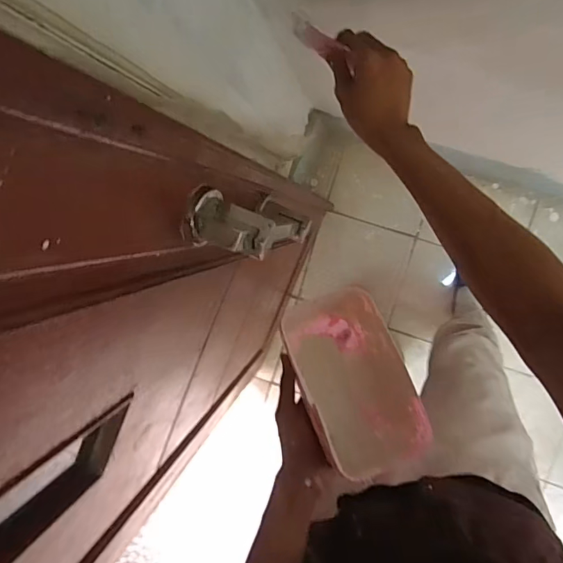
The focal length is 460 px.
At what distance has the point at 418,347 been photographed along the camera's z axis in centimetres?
139.0

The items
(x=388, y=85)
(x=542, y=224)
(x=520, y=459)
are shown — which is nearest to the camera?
(x=388, y=85)

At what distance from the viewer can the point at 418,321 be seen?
138.1 cm

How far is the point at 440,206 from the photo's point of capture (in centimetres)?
43.8

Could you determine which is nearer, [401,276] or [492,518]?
[492,518]

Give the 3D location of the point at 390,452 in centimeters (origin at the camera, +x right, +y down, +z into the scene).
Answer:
(12.3, 19.1, 52.5)

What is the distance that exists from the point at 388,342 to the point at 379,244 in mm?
926

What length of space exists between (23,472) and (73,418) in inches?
1.79

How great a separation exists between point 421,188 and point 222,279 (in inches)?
10.79

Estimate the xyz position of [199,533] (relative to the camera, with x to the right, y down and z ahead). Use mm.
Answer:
(-308, 944, 1805)

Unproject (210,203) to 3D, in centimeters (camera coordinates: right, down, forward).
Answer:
(-5.7, -6.3, 36.6)

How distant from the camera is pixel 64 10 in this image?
0.31 m

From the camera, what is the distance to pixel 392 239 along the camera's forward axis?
4.500ft

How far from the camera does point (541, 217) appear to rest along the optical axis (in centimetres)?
130.3

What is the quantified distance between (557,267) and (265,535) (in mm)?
378

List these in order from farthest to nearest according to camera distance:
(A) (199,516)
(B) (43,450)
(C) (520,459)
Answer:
(A) (199,516) > (C) (520,459) > (B) (43,450)

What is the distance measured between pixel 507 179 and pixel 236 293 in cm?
99.7

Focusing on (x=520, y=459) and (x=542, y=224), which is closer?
(x=520, y=459)

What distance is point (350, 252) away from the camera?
4.688 feet

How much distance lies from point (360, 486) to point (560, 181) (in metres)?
1.02

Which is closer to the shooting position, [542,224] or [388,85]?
[388,85]

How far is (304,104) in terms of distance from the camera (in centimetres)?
104.4

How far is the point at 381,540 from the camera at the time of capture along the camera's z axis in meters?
0.50
